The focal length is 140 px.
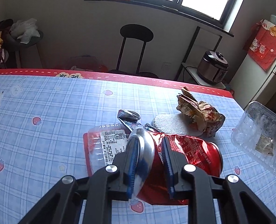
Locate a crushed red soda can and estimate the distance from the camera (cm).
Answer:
(201,155), 11.4 cm

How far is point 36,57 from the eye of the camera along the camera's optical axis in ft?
2.884

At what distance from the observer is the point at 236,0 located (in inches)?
36.93

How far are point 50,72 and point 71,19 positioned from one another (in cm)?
72.3

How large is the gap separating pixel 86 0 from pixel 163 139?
3.696ft

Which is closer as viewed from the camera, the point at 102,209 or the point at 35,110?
the point at 102,209

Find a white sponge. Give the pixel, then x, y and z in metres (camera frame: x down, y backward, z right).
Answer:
[172, 122], at (0.028, -0.362, 0.089)

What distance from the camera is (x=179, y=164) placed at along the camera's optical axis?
8.1 centimetres

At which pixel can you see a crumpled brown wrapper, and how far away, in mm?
(200, 113), 329 mm

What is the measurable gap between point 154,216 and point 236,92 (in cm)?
184.7

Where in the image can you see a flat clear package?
[105, 146]

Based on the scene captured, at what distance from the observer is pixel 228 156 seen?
343 mm

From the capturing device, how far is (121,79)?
0.475 metres

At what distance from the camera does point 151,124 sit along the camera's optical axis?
37.4 centimetres

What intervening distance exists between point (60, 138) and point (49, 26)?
103.6 cm

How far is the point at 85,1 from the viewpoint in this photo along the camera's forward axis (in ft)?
2.491

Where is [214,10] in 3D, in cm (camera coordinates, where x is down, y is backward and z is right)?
(-112.9, -112.3, 82.7)

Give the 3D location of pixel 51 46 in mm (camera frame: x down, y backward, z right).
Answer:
(-531, -947, -736)

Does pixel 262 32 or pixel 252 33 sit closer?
pixel 262 32

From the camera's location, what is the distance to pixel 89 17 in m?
0.870

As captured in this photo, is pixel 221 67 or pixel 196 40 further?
pixel 196 40
